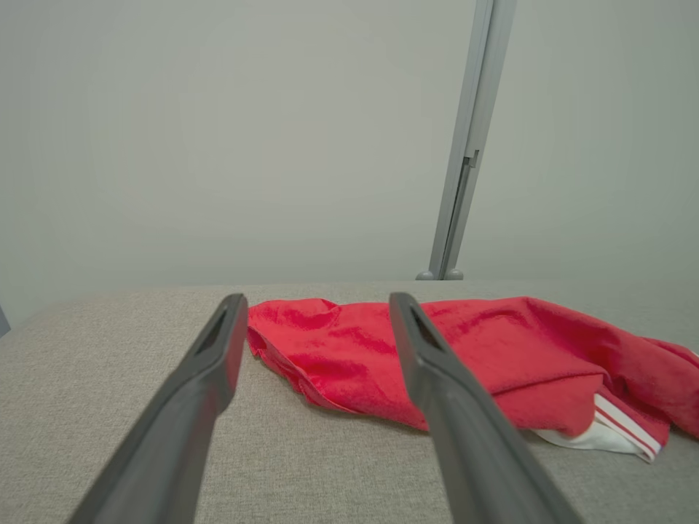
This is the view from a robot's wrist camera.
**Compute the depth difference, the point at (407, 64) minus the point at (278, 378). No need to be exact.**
approx. 34 centimetres

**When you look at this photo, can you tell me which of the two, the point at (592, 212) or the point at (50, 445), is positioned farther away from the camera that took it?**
the point at (592, 212)

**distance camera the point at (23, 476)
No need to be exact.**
approx. 21 centimetres

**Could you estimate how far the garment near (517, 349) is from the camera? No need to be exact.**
approx. 28 centimetres

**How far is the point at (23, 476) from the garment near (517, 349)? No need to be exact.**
approx. 36 centimetres

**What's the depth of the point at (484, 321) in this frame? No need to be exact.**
approx. 30 centimetres

